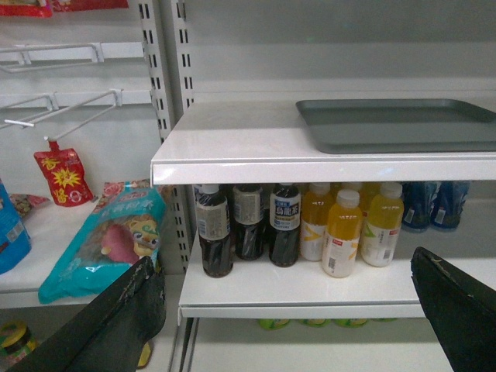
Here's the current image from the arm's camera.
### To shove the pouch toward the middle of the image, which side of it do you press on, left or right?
left

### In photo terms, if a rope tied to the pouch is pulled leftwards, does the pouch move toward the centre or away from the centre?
away from the centre

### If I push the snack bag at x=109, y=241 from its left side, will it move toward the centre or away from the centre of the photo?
toward the centre

